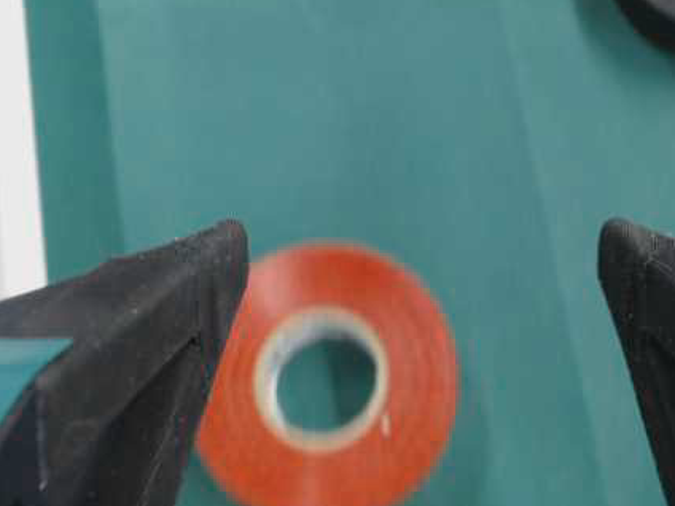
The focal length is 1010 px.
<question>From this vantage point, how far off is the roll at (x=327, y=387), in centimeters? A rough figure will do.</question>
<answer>30 centimeters or so.</answer>
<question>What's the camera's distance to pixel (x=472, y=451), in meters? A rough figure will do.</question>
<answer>It's about 0.29 meters away.</answer>
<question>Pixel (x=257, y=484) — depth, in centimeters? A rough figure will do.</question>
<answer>The depth is 27 centimeters.</answer>
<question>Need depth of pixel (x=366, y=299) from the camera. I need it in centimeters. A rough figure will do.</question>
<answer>Looks like 28 centimeters.</answer>
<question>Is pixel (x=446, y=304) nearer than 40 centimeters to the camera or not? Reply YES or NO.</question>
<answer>YES</answer>
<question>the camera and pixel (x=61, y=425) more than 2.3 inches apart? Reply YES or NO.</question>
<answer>YES</answer>
